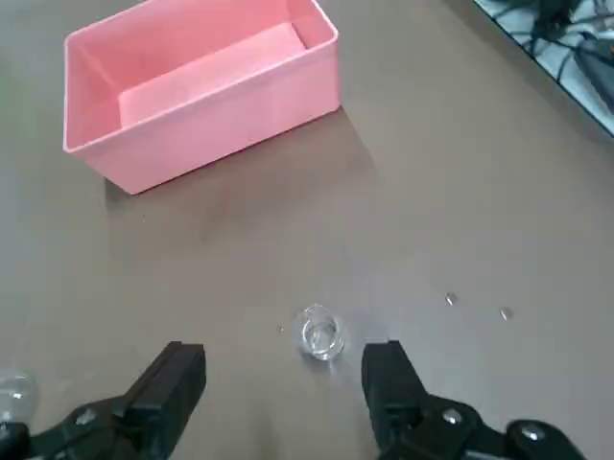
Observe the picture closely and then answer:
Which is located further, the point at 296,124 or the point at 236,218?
the point at 296,124

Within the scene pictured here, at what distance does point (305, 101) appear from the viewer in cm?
44.4

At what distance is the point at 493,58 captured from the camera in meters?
0.470

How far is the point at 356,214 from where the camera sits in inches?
15.91

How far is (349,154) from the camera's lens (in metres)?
0.444

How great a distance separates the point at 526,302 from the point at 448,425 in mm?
285

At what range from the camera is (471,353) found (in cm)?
31.8

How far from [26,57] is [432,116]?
0.774 metres

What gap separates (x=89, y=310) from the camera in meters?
0.416

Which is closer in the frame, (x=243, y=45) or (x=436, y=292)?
(x=436, y=292)

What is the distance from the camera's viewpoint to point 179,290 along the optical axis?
1.324 feet

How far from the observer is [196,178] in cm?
47.6

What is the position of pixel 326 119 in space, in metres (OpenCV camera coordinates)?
(0.021, -0.148, 0.478)

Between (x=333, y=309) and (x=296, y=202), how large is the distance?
0.436ft

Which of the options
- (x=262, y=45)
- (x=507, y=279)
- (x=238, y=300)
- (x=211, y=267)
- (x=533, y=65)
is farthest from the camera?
(x=262, y=45)

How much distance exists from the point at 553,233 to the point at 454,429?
1.086 feet

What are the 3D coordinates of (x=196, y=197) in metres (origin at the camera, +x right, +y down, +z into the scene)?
(-0.141, -0.045, 0.461)
